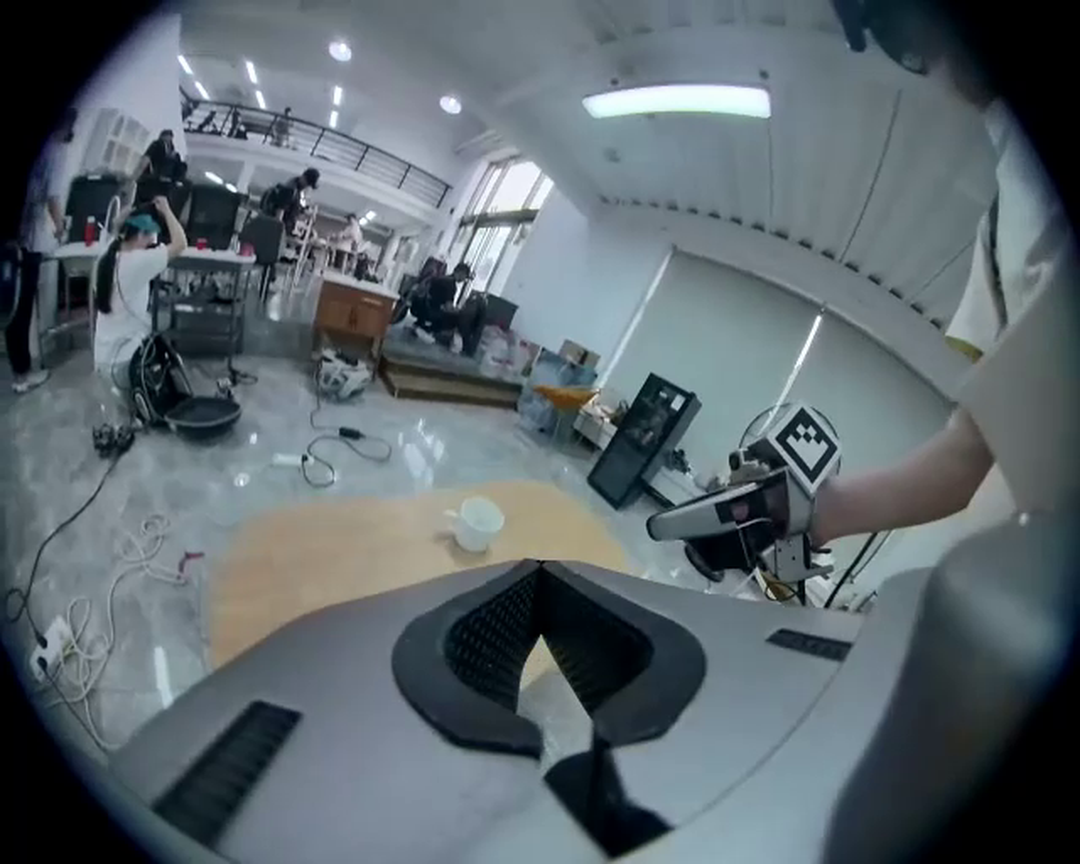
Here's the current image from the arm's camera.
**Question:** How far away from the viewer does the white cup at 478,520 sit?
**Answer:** It's roughly 56.6 cm from the lens.

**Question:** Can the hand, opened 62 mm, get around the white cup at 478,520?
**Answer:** No.

